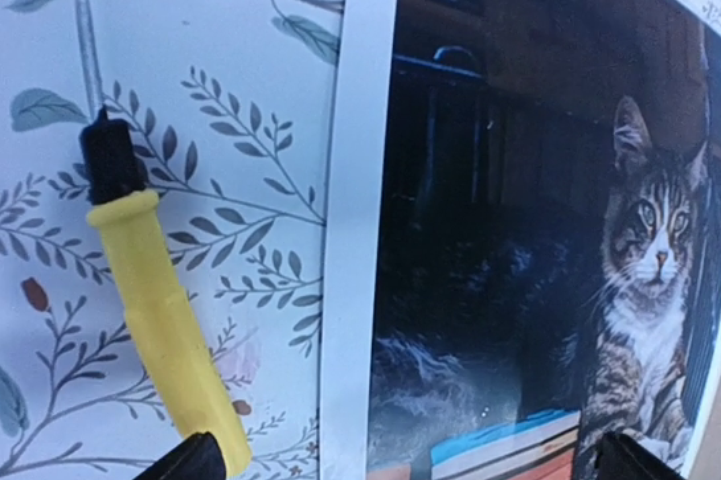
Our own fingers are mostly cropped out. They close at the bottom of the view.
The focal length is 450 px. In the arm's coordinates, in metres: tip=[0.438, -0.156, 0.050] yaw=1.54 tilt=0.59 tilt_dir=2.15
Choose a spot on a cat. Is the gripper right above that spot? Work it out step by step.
Cat: at (633, 343)
Going straight down, the gripper lands at: (336, 387)
Error right in the image ≈ 0.157 m
Error up in the image ≈ -0.017 m (as if seen from straight overhead; perspective puts the point's pixel above the landing spot)
Image right, in the arm's axes = (cos(yaw), sin(yaw)) = (cos(1.54), sin(1.54)) = (0.031, 1.000)
Image up, in the arm's axes = (-sin(yaw), cos(yaw)) = (-1.000, 0.031)
Move = error right × image right + error up × image up = 0.157 × (0.031, 1.000) + (-0.017) × (-1.000, 0.031) = (0.022, 0.156) m
Goal = tip + move = (0.438, -0.156) + (0.022, 0.156) = (0.460, 0.000) m
Length of the move = √(0.022² + 0.156²) = 0.158 m
Lined up (within 0.02 m)? 0.158 ≥ 0.02, so no
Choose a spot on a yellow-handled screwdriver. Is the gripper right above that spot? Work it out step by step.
Yellow-handled screwdriver: at (163, 325)
Going straight down, the gripper lands at: (336, 387)
Error right in the image ≈ -0.048 m
Error up in the image ≈ 0.031 m
Image right, in the arm's axes = (cos(yaw), sin(yaw)) = (cos(1.54), sin(1.54)) = (0.031, 1.000)
Image up, in the arm's axes = (-sin(yaw), cos(yaw)) = (-1.000, 0.031)
Move = error right × image right + error up × image up = -0.048 × (0.031, 1.000) + 0.031 × (-1.000, 0.031) = (-0.032, -0.047) m
Goal = tip + move = (0.438, -0.156) + (-0.032, -0.047) = (0.406, -0.203) m
Length of the move = √((-0.032)² + (-0.047)²) = 0.057 m
Lined up (within 0.02 m)? 0.057 ≥ 0.02, so no
